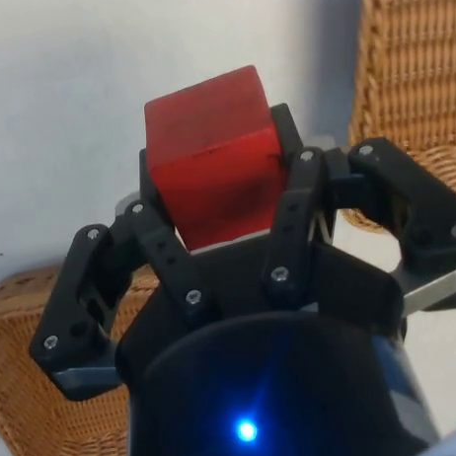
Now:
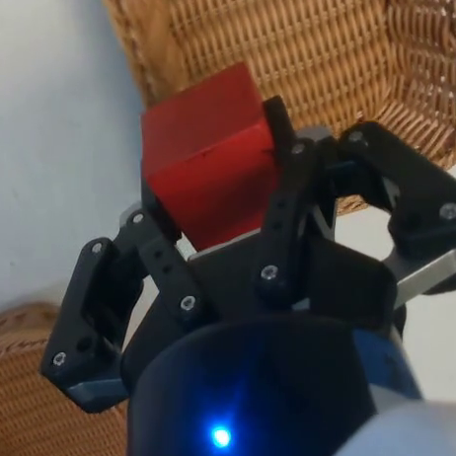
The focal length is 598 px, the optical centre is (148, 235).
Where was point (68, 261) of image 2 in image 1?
hidden
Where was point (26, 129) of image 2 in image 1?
[198, 75]
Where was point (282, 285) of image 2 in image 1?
moved
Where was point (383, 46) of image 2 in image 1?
out of view
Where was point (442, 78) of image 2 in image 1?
out of view
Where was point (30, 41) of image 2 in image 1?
out of view
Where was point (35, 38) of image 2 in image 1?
out of view
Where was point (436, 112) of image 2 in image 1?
out of view
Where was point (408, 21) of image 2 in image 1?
out of view
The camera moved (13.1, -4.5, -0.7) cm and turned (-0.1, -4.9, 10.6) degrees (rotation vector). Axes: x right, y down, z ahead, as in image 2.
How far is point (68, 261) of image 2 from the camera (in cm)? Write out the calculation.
In image 1: hidden, so can't triangulate
Depth by eye ≈ 48.5 cm
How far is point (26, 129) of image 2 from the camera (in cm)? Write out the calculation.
In image 1: (198, 75)
Lens distortion: small
With the camera's turn undone = (198, 75) rotated by (0.1, 4.9, -10.6) degrees = (219, 61)
Parallax in x = 219 - 26 = 193 px
Pixels from centre = 219 - 148 = 71 px
Depth = (focal length · move right - pixels from centre · move ahead) / parallax = (598 · 13.1 - 71 · (-0.7)) / 193 = (7833.8 - (-49.7)) / 193 = 7883.5 / 193 = 40.8 cm
